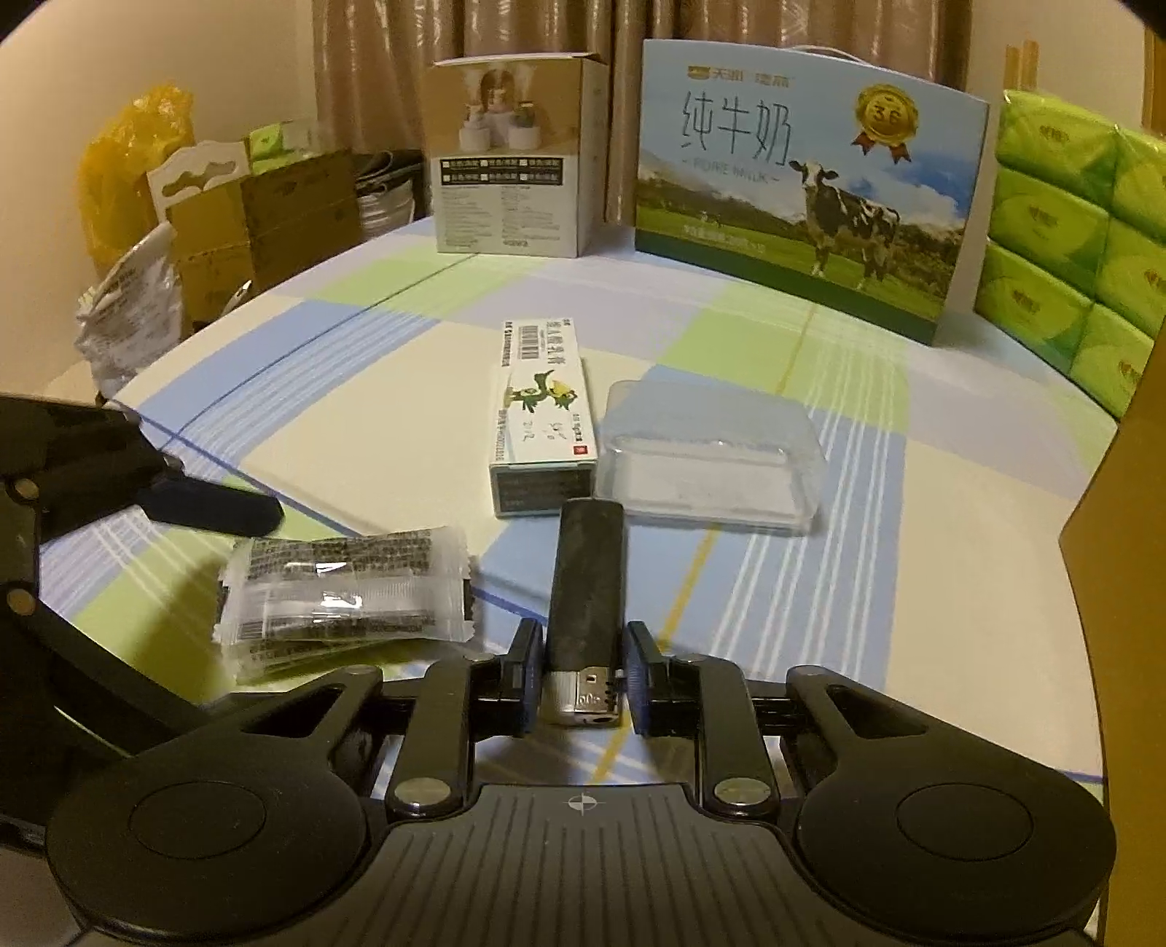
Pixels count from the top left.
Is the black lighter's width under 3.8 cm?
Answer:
Yes.
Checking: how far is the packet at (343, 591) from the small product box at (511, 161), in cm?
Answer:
About 38.0 cm.
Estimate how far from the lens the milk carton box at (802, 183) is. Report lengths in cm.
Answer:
About 33.0 cm.
